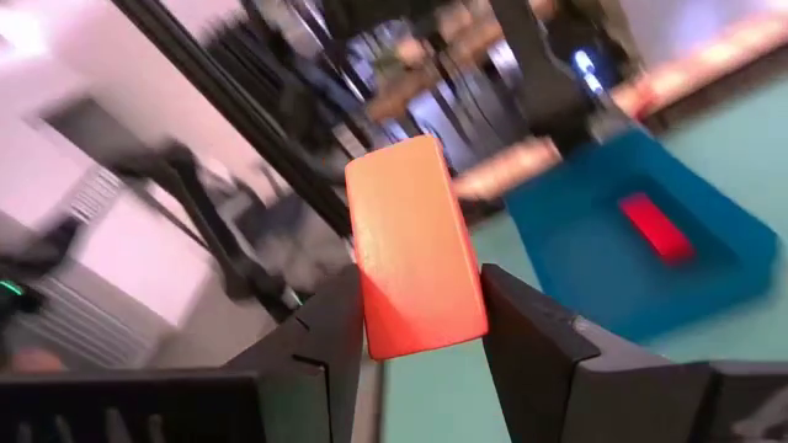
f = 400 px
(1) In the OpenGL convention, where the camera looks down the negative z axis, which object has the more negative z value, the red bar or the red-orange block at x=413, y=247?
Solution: the red bar
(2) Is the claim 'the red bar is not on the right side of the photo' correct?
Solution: no
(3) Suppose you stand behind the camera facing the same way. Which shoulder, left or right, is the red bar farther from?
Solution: left
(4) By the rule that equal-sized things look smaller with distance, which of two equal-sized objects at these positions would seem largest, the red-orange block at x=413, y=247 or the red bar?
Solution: the red-orange block
